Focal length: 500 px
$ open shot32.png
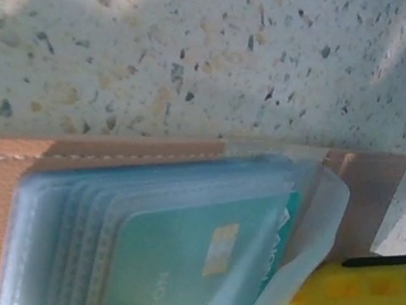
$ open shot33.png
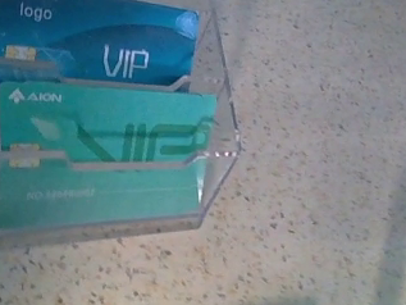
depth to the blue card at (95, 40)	20.1 cm
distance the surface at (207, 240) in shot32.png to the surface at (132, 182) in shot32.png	2.3 cm
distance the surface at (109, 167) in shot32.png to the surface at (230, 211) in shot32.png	2.7 cm
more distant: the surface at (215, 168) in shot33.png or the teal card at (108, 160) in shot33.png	the surface at (215, 168) in shot33.png
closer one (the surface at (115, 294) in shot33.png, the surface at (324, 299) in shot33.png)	the surface at (115, 294) in shot33.png
